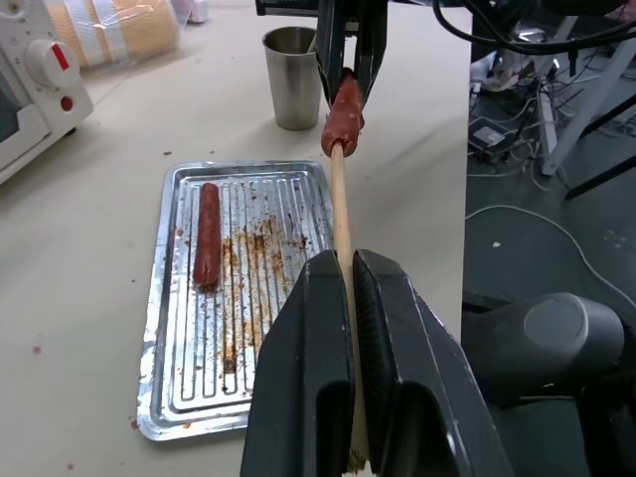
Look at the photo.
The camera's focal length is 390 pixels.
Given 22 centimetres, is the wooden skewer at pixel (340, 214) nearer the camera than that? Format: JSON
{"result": true}
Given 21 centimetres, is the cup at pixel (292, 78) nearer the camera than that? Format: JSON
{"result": false}
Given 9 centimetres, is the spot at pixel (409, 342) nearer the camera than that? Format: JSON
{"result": true}
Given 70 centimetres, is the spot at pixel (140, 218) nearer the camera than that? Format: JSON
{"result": true}
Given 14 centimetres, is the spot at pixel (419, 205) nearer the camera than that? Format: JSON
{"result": false}
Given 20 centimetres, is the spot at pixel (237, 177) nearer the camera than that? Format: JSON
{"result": false}
